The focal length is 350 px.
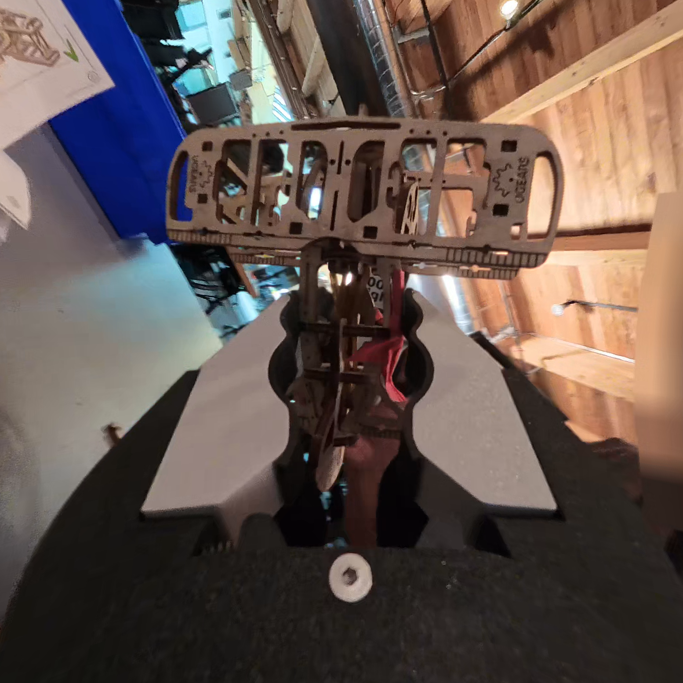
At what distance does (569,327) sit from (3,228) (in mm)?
4405

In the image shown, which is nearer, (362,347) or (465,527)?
(465,527)

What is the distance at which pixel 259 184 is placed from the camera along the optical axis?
12.1 cm

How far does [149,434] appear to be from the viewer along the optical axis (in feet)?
0.26

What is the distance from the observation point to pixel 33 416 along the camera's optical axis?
16.0cm

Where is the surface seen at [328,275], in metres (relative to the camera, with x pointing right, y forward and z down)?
(-0.004, 0.137, -0.026)

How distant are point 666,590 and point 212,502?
0.237 ft

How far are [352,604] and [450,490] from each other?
0.03 meters

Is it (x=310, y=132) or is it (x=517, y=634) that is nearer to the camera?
(x=517, y=634)

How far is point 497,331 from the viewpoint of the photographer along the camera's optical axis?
15.129 ft

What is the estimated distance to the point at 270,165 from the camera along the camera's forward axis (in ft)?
0.42

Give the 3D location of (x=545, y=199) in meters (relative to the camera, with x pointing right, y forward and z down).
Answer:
(2.173, 3.615, -1.517)

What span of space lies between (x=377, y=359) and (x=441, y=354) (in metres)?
0.04

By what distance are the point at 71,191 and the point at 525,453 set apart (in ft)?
1.27

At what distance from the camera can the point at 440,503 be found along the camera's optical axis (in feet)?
0.23

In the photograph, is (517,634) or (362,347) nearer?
(517,634)

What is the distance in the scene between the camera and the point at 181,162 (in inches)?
5.13

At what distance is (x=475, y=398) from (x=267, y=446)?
0.161 feet

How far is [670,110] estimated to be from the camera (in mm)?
2065

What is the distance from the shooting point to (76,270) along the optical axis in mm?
254

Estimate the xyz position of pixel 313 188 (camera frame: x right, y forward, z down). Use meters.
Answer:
(-0.009, 0.122, -0.054)
